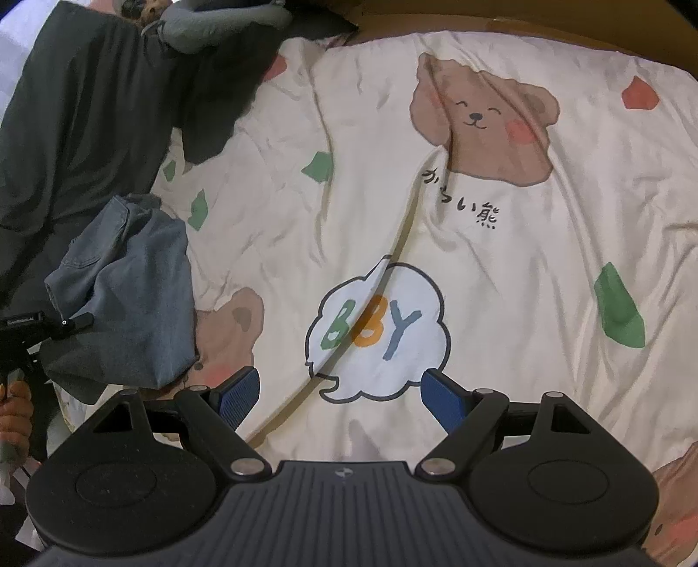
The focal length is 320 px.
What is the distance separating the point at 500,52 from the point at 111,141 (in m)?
0.68

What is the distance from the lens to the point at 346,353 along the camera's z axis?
287 mm

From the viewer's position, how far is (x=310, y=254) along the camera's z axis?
0.34 m

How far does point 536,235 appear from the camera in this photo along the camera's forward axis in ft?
0.81

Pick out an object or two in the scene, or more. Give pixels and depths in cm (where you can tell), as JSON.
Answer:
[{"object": "bear-print bed cover", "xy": [502, 271], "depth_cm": 25.2}, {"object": "dark clothes", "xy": [66, 109]}]

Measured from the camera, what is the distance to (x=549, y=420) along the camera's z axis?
6.8 cm

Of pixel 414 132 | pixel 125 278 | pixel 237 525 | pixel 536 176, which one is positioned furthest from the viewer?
pixel 125 278

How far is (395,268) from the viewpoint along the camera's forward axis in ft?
0.96

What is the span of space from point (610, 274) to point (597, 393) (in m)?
0.10

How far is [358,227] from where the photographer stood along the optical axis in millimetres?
319

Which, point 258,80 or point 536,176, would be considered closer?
point 536,176

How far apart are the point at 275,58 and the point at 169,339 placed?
0.47 meters

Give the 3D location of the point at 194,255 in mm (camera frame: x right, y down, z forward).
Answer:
(-209, -59, 408)

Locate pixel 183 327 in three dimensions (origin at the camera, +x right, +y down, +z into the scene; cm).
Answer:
(-20.4, 3.6, 36.9)

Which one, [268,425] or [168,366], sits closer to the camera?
[268,425]

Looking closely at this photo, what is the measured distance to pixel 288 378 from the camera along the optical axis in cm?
30.0

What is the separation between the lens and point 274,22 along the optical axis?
1.386 feet

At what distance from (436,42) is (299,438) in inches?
21.10
